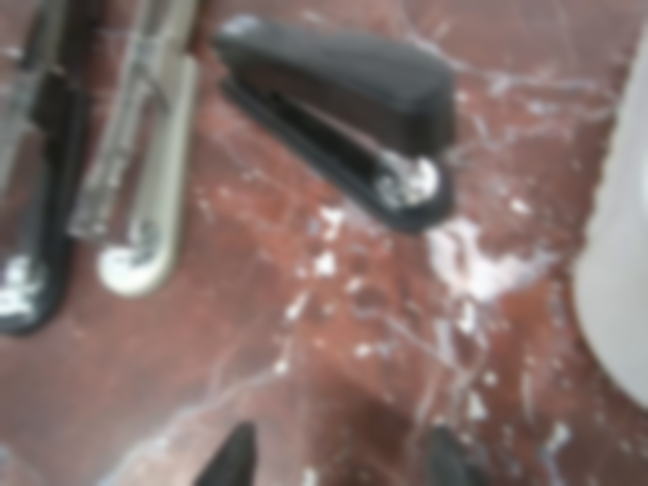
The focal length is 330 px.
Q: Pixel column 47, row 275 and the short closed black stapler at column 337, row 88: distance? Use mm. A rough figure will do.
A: approx. 163 millimeters
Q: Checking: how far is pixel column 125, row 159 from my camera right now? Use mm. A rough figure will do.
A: approx. 170 millimeters
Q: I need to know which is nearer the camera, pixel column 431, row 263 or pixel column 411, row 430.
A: pixel column 411, row 430
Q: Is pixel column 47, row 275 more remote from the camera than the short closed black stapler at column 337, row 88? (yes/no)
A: yes
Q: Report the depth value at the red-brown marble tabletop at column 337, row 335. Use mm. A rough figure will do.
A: approx. 143 millimeters
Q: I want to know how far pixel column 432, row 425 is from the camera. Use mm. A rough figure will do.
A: approx. 124 millimeters
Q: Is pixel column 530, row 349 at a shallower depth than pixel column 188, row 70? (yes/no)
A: yes
